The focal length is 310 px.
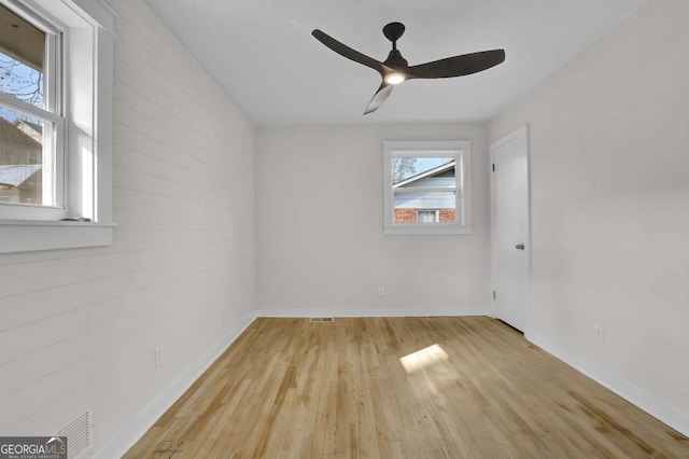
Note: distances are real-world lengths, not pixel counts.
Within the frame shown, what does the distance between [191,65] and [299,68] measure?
867 millimetres

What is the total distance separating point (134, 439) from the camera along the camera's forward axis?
1697 millimetres

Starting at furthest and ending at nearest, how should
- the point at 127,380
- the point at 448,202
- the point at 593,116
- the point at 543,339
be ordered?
the point at 448,202 → the point at 543,339 → the point at 593,116 → the point at 127,380

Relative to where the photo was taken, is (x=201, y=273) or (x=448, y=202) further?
(x=448, y=202)

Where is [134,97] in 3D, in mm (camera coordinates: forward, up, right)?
(1754, 752, -1200)

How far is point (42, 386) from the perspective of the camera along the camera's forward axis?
1.21 meters

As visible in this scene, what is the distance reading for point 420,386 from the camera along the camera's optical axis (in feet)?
7.55

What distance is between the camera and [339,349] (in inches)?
118

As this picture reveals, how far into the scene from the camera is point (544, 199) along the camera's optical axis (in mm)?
2984

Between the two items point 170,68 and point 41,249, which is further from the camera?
point 170,68

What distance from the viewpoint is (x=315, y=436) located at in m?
1.74

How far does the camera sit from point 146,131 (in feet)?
6.17

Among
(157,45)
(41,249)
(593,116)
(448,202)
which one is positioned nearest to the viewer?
(41,249)

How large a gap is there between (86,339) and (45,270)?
39 centimetres

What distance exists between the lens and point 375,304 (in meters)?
4.13

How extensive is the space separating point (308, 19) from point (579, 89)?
2.23 metres

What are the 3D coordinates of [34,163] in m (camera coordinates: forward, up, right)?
(1.29, 0.28, -1.30)

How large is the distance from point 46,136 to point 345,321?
328 centimetres

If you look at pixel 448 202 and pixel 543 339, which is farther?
pixel 448 202

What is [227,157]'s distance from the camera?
10.6 ft

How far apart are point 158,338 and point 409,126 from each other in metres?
3.69

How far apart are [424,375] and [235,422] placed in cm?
144

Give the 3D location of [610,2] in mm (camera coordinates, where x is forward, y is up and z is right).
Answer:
(1951, 1437, 1689)
